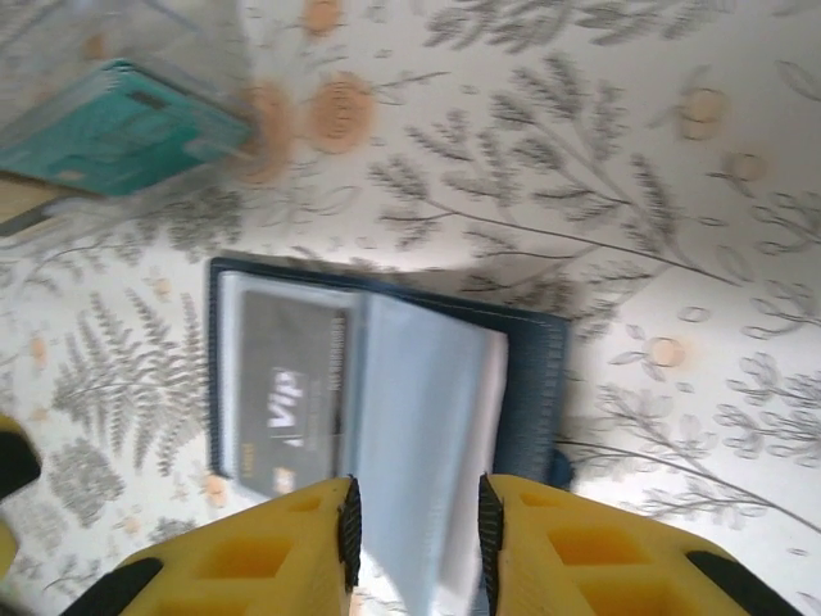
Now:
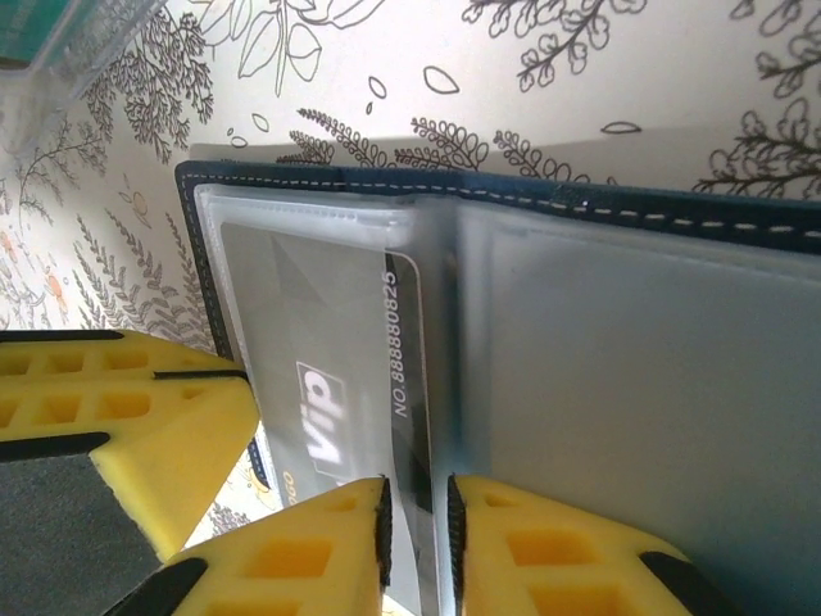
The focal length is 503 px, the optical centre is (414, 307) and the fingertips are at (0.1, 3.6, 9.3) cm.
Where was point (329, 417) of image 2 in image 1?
[290, 398]
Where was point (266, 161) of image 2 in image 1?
[275, 264]
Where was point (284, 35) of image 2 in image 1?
[290, 212]
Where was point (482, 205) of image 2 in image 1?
[380, 294]
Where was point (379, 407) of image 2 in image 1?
[326, 391]
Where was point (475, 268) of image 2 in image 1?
[375, 326]
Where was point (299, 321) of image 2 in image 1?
[281, 344]
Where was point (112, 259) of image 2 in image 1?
[118, 324]
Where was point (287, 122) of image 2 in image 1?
[283, 251]
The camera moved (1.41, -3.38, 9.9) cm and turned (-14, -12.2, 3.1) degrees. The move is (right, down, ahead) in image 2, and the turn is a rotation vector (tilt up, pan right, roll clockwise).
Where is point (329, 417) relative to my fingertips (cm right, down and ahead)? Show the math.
In image 1: (290, 398)
Lens distortion: small
Without the rotation = (290, 398) rotated by (14, 12.2, -3.1) degrees = (403, 276)
Parallax in y = 276 - 417 = -141 px
Pixels from centre = 276 - 307 = -31 px
Depth = (focal length * move down - pixels from centre * move ahead) / parallax = (503 * (-3.38) - (-31) * 9.9) / (-141) = (-1700.14 - (-306.9)) / (-141) = -1393.24 / (-141) = 9.9 cm
Right of the camera = (x - centre x) * depth / focal length = (329 - 414) * 9.9 / 503 = -1.7 cm
Down from the camera = (y - centre y) * depth / focal length = (417 - 307) * 9.9 / 503 = 2.2 cm
Offset = (right, down, depth) - fingertips = (-1.7, 2.2, 9.9) - (0.1, 3.6, 9.3) = (-1.8, -1.4, 0.6) cm
Would closing now pinch that exact spot? maybe
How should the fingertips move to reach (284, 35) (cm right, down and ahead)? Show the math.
In image 1: (290, 212)
Lens distortion: small
Without the rotation = (290, 212) rotated by (14, 12.2, -3.1) degrees = (386, 85)
Parallax in x = 386 - 284 = 102 px
Pixels from centre = 386 - 414 = -28 px
Depth = (focal length * move right - pixels from centre * move ahead) / parallax = (503 * 1.41 - (-28) * 9.9) / 102 = (709.23 - (-277.2)) / 102 = 986.43 / 102 = 9.7 cm
Right of the camera = (x - centre x) * depth / focal length = (284 - 414) * 9.7 / 503 = -2.5 cm
Down from the camera = (y - centre y) * depth / focal length = (35 - 307) * 9.7 / 503 = -5.2 cm
Offset = (right, down, depth) - fingertips = (-2.5, -5.2, 9.7) - (0.1, 3.6, 9.3) = (-2.6, -8.8, 0.4) cm
Would closing now pinch that exact spot? no
